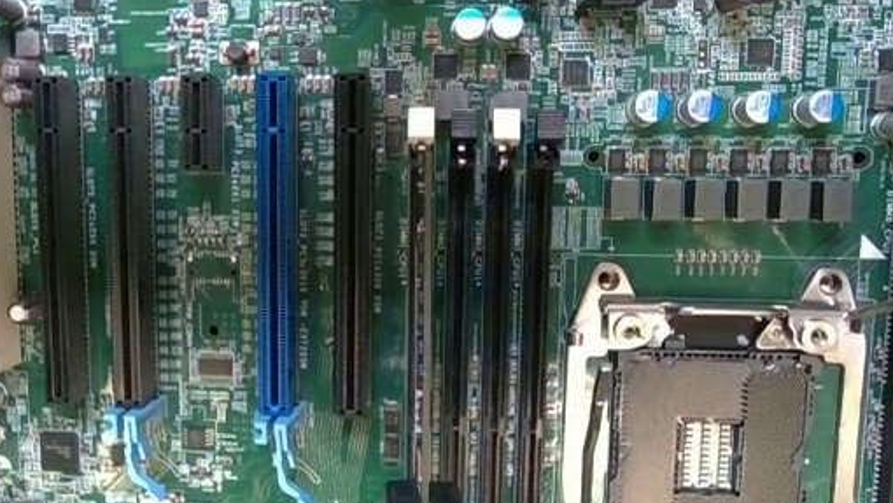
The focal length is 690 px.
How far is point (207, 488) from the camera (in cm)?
20.0
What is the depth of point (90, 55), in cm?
19.0
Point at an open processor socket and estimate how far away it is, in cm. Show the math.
Position in the image: (710, 439)
Opposite edges: (563, 445), (856, 457)
Span in pixels = sqrt((856 - 563)^2 + (457 - 445)^2) = 293 px
Physical span: about 7.7 cm
Depth = focal length * physical span / span in pixels = 690 * 7.7 / 293 = 18.1 cm
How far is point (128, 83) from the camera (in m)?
0.182
